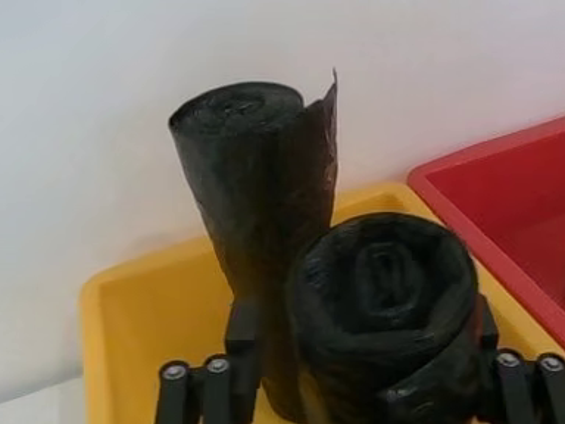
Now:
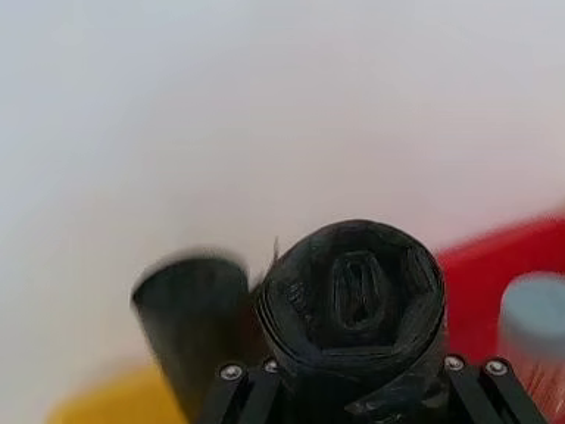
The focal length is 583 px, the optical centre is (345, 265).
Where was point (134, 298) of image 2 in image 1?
[172, 124]
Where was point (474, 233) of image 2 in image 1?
[547, 114]
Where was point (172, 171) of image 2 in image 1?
[217, 9]
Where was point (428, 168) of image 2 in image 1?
[502, 29]
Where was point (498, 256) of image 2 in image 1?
out of view
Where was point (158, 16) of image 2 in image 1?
out of view
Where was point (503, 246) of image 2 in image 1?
out of view
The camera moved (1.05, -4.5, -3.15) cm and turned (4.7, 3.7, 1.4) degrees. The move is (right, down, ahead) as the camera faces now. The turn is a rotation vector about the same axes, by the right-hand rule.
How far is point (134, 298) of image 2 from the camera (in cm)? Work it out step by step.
Match in image 1: (172, 124)
Lens distortion: small
With the camera's turn undone = (172, 124) rotated by (-4.7, -3.7, -1.4) degrees = (130, 176)
Shift in y = 176 − 298 = -122 px
Pixels from centre = 176 − 265 = -89 px
Depth = (focal length × move down − pixels from centre × move ahead) ÷ shift = (583 × (-4.5) − (-89) × (-3.15)) ÷ (-122) = (-2623.5 − 280.35) ÷ (-122) = -2903.85 ÷ (-122) = 23.8 cm
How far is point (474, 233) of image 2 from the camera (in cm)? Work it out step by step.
Match in image 1: (547, 114)
Lens distortion: small
With the camera's turn undone = (547, 114) rotated by (-4.7, -3.7, -1.4) degrees = (500, 162)
Shift in y = 162 − 233 = -71 px
Pixels from centre = 162 − 265 = -103 px
Depth = (focal length × move down − pixels from centre × move ahead) ÷ shift = (583 × (-4.5) − (-103) × (-3.15)) ÷ (-71) = (-2623.5 − 324.45) ÷ (-71) = -2947.95 ÷ (-71) = 41.5 cm
